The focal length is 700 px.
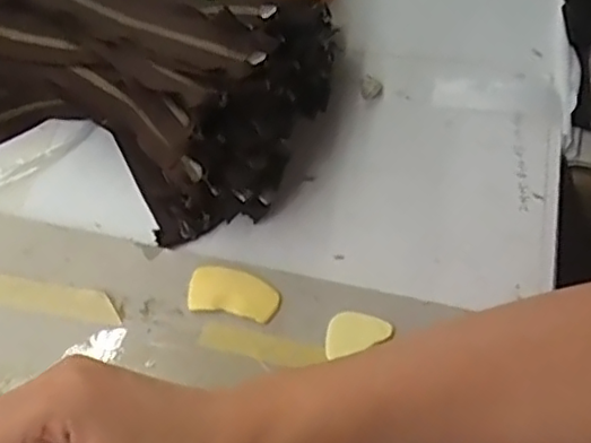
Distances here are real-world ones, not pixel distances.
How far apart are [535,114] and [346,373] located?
0.230m

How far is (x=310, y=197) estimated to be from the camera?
44.5 cm

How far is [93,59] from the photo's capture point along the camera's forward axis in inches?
17.30

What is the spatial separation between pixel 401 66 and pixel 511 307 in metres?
0.195

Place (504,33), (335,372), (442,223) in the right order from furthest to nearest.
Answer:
1. (504,33)
2. (442,223)
3. (335,372)

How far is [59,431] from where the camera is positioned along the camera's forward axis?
0.864 feet

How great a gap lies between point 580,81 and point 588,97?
0.45 inches

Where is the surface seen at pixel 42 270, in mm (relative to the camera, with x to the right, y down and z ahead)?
(-153, 30, 423)

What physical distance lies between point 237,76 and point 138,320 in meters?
0.154

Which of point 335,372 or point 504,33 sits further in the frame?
point 504,33

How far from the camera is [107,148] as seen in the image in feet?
1.526

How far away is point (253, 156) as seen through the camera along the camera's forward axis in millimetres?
403

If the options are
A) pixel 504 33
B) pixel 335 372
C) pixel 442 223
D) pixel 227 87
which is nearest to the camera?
pixel 335 372

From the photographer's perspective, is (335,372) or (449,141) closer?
(335,372)

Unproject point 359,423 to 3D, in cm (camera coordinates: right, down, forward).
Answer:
(2.8, 8.7, 30.8)

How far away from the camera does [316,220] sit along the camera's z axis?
1.431ft

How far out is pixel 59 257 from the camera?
0.425m

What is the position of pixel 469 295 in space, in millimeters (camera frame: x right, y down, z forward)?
(100, 43, 408)

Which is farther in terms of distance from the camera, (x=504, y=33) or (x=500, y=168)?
(x=504, y=33)

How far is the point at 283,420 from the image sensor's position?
293 millimetres

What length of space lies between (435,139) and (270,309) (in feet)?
0.512

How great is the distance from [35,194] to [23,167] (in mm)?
21

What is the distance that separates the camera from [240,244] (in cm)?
43.0
